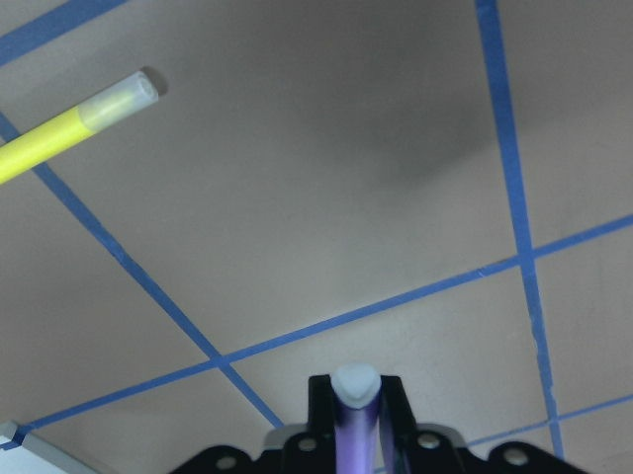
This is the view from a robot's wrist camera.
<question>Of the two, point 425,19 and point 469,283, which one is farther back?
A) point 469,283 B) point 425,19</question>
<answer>A</answer>
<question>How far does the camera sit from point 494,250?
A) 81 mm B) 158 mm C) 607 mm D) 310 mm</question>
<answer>D</answer>
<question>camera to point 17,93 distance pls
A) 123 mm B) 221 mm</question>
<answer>B</answer>
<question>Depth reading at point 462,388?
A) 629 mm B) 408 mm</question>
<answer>B</answer>
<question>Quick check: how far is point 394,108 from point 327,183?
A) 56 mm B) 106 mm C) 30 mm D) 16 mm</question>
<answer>A</answer>
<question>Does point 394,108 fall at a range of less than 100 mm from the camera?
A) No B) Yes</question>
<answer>A</answer>
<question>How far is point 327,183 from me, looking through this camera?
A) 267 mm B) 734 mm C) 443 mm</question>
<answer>A</answer>
